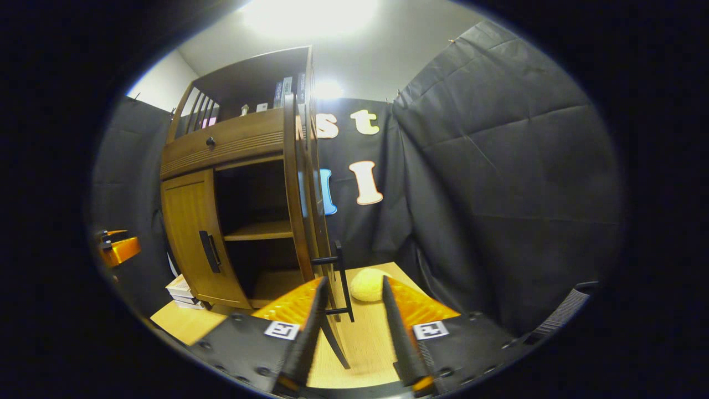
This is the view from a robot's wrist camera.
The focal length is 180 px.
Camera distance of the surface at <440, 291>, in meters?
0.845 meters
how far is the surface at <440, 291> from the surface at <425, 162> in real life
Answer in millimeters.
867 millimeters
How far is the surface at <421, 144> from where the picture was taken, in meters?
0.907 meters
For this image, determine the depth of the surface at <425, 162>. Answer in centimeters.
94.5 centimeters
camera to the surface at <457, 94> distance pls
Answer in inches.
20.6 inches
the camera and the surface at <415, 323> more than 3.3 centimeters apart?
yes
